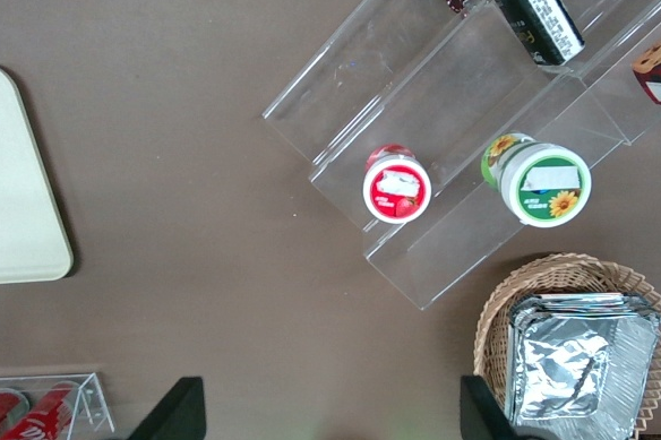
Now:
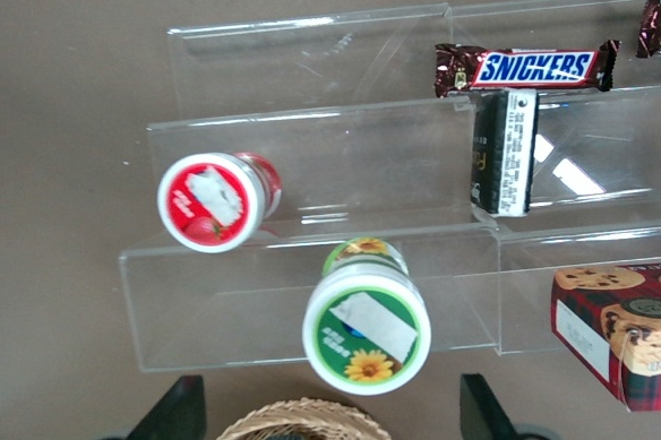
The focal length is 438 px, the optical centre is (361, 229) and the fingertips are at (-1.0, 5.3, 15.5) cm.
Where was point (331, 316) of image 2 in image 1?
[523, 192]
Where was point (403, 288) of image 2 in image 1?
[550, 150]
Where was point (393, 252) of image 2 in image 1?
[519, 136]
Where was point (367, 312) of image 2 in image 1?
[541, 176]
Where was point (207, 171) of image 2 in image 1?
[384, 174]
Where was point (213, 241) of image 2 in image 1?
[415, 209]
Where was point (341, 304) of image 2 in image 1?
[525, 183]
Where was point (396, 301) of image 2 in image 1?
[552, 158]
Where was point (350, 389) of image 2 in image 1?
[560, 222]
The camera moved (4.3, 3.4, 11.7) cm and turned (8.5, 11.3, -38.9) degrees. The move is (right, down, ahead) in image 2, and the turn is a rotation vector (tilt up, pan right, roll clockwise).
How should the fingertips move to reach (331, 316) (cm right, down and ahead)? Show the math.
In image 1: (523, 192)
Lens distortion: small
Without the rotation = (523, 192) rotated by (-8.5, -11.3, 38.9) degrees = (405, 331)
Shift in x = 405 − 331 = 74 px
Pixels from centre = 405 − 361 = 44 px
Depth = (focal length × move right − pixels from centre × move ahead) / shift = (438 × 4.3 − 44 × 11.7) / 74 = (1883.4 − 514.8) / 74 = 1368.6 / 74 = 18.5 cm
Right of the camera = (x − centre x) × depth / focal length = (331 − 361) × 18.5 / 438 = -1.3 cm
Down from the camera = (y − centre y) × depth / focal length = (316 − 229) × 18.5 / 438 = 3.7 cm
From the fingertips = (right, down, depth) − fingertips = (-1.3, 3.7, 18.5) − (-1.0, 5.3, 15.5) = (-0.3, -1.6, 3.0) cm
Would the fingertips close on that exact spot? no
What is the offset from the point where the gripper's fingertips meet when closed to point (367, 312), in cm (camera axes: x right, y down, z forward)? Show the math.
In image 1: (541, 176)
Lens distortion: small
Without the rotation = (541, 176) rotated by (-8.5, -11.3, 38.9) degrees = (427, 329)
Shift in x = 427 − 367 = 60 px
Pixels from centre = 427 − 361 = 66 px
Depth = (focal length × move right − pixels from centre × move ahead) / shift = (438 × 4.3 − 66 × 11.7) / 60 = (1883.4 − 772.2) / 60 = 1111.2 / 60 = 18.5 cm
Right of the camera = (x − centre x) × depth / focal length = (367 − 361) × 18.5 / 438 = 0.3 cm
Down from the camera = (y − centre y) × depth / focal length = (312 − 229) × 18.5 / 438 = 3.5 cm
From the fingertips = (right, down, depth) − fingertips = (0.3, 3.5, 18.5) − (-1.0, 5.3, 15.5) = (1.3, -1.8, 3.0) cm
Would the fingertips close on that exact spot? no
